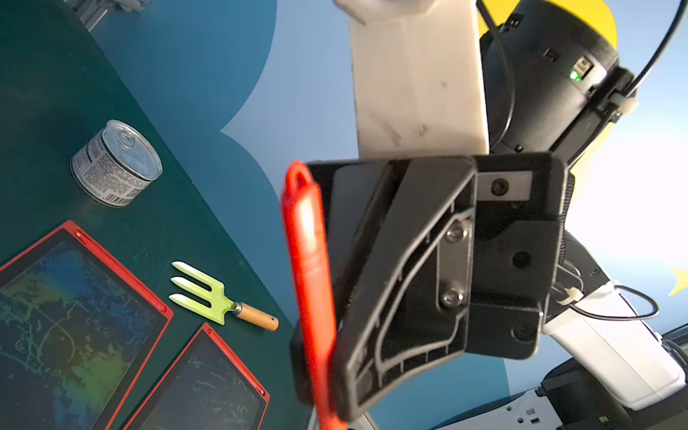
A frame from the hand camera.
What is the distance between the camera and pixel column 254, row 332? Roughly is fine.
It's roughly 0.53 meters from the lens.
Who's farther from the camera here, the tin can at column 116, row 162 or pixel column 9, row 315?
I think the tin can at column 116, row 162.
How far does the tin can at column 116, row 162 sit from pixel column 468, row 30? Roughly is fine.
I'd say 0.41 meters.
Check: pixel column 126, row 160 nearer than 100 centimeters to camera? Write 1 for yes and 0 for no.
1
